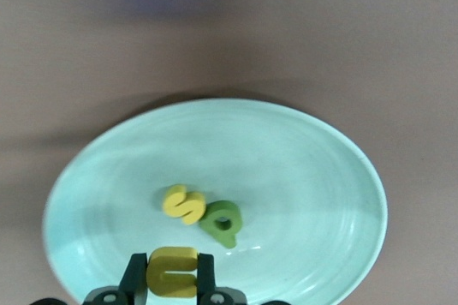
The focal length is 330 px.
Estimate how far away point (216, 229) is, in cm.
20.6
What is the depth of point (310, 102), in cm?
17.5
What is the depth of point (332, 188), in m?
0.192
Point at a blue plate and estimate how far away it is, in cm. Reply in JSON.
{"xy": [306, 189], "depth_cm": 19.8}
